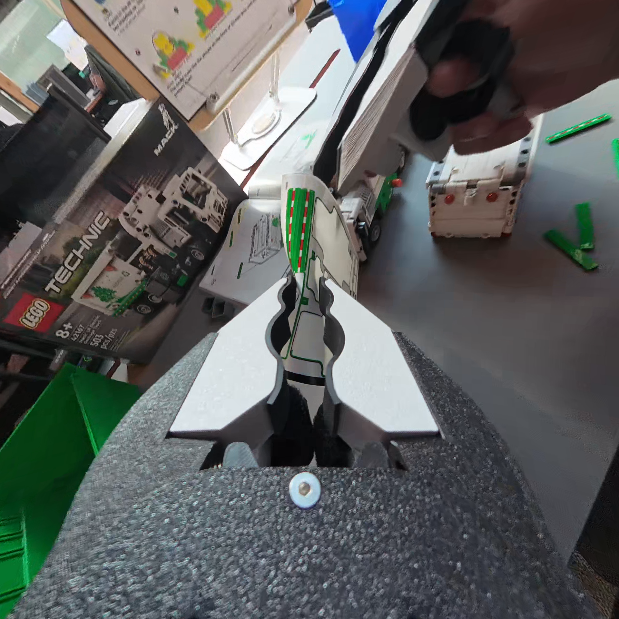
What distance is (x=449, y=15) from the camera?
0.371ft

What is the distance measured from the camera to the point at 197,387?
0.075m

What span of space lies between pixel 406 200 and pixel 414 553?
1.163 feet

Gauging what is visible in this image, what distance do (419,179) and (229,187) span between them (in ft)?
1.045

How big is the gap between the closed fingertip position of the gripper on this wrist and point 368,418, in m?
0.097

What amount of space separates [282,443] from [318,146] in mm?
464

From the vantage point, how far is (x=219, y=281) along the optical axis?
435mm

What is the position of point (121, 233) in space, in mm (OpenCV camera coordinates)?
(-263, -106, 363)

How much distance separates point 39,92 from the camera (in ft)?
8.255

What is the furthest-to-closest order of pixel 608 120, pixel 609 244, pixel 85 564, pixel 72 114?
pixel 72 114
pixel 608 120
pixel 609 244
pixel 85 564

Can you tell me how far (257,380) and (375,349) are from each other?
40 millimetres

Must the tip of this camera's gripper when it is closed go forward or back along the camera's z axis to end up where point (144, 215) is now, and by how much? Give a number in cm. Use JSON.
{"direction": "forward", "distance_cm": 22.4}

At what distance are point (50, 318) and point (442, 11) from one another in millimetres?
466

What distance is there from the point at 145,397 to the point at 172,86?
54.2 centimetres

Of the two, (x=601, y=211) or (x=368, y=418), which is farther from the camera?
(x=601, y=211)

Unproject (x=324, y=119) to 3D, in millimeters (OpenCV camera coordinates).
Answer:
(28, -362, 493)

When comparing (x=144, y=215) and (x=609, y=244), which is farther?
(x=144, y=215)

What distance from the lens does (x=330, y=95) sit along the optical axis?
516 millimetres

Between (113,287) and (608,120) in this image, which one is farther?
(113,287)

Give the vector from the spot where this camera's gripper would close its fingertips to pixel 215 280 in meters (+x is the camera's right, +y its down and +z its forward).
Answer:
(-0.160, -0.034, 0.288)

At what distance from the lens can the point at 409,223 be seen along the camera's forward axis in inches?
12.38

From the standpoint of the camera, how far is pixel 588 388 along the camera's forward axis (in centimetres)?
18.8

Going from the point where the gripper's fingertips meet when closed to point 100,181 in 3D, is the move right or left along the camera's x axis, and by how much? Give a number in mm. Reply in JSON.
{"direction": "left", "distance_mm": 266}

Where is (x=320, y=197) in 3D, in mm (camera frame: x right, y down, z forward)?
(6, -65, 151)

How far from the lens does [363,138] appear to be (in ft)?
0.426

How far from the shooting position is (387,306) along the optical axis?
0.285 m

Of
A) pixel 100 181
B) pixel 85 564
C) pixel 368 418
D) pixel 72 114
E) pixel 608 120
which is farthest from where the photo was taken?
pixel 72 114
